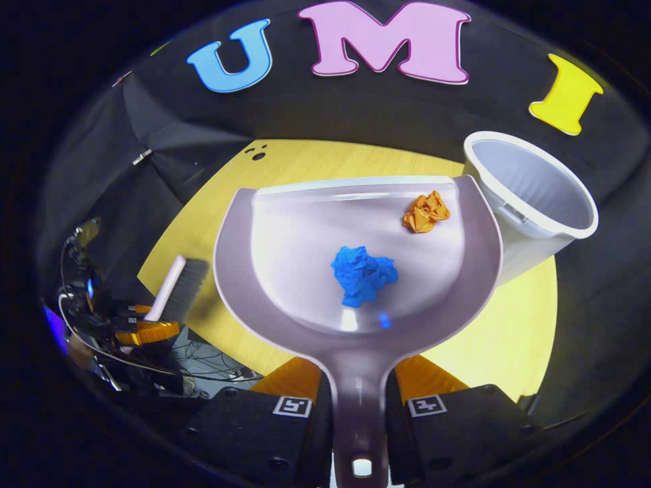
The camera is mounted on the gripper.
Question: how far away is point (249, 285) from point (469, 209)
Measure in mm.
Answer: Around 182mm, point to point.

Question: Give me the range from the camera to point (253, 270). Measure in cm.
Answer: It's roughly 16.5cm from the lens.

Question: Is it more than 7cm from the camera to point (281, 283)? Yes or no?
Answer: yes

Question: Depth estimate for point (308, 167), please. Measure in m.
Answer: Looks like 0.357m.

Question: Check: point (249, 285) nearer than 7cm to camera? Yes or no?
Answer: no

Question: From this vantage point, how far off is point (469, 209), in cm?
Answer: Maybe 14.1cm.

